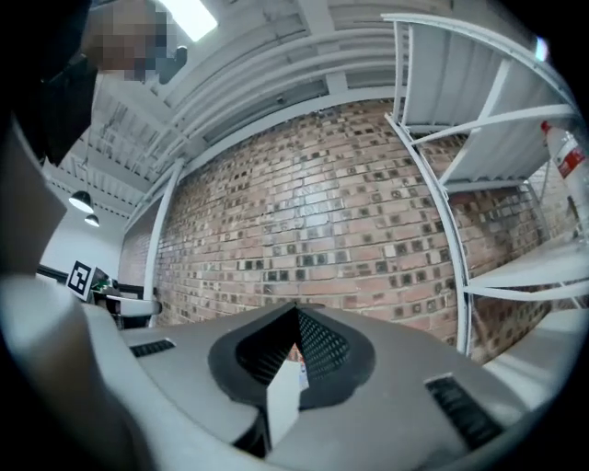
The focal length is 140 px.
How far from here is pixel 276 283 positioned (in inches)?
24.76

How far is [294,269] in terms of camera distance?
0.617 m

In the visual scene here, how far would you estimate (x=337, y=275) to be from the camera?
54.4 centimetres

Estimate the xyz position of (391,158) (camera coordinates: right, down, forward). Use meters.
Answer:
(0.503, -0.388, 0.593)

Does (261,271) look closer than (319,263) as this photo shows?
No

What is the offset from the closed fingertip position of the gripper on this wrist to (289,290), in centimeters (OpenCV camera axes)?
(-2.0, 20.7, 49.1)

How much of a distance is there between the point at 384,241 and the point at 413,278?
19.0 cm

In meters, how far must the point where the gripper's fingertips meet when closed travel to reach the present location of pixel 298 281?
0.516

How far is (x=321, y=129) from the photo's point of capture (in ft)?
2.711

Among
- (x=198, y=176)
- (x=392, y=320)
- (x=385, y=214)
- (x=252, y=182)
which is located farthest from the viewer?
(x=198, y=176)

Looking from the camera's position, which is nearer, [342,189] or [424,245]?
[424,245]

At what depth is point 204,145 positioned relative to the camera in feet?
5.378

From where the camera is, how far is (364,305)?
1.544 feet

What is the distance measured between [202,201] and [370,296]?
1.380 metres

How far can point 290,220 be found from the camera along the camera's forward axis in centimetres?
70.0

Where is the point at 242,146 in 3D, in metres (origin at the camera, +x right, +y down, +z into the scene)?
(-0.486, -0.790, 1.113)

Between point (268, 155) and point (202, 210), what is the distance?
715mm

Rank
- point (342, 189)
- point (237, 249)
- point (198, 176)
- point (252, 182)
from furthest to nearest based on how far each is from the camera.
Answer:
point (198, 176), point (252, 182), point (237, 249), point (342, 189)

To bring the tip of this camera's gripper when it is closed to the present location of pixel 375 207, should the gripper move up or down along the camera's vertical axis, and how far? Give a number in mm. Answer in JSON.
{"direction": "up", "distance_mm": 165}

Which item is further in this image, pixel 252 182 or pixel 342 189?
pixel 252 182

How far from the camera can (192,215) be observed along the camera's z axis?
1095 mm

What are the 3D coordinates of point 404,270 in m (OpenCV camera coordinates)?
(0.425, 0.150, 0.451)

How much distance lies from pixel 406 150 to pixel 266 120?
1.228 meters

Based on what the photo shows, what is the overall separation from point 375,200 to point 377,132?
489 millimetres

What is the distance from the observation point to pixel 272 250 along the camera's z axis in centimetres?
68.7

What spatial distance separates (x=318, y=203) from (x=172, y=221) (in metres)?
1.619

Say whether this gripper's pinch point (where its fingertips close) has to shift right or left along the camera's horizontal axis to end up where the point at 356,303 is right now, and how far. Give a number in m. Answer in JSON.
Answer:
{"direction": "right", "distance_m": 0.247}
